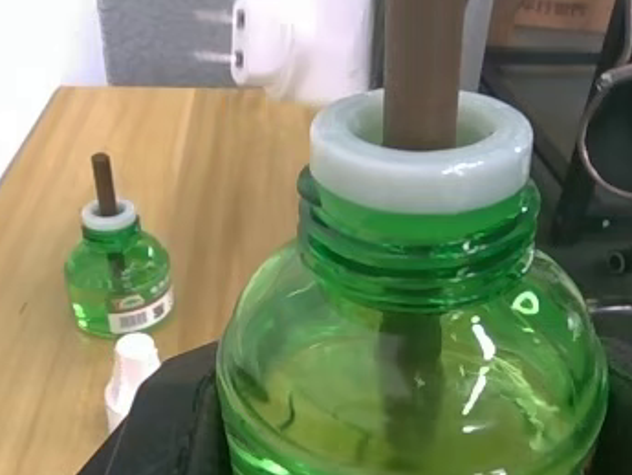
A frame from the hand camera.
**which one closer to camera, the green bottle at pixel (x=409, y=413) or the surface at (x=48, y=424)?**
green bottle at pixel (x=409, y=413)

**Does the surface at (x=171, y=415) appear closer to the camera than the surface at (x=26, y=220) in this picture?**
yes

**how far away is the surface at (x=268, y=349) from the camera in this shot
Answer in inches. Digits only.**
2.8

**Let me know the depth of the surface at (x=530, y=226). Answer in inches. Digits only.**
2.7

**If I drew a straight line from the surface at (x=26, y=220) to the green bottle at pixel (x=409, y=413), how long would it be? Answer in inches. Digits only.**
13.5

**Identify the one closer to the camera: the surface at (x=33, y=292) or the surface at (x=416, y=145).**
surface at (x=416, y=145)

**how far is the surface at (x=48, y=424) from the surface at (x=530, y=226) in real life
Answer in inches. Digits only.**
9.0

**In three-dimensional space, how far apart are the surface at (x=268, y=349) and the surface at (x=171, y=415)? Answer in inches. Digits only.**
0.5

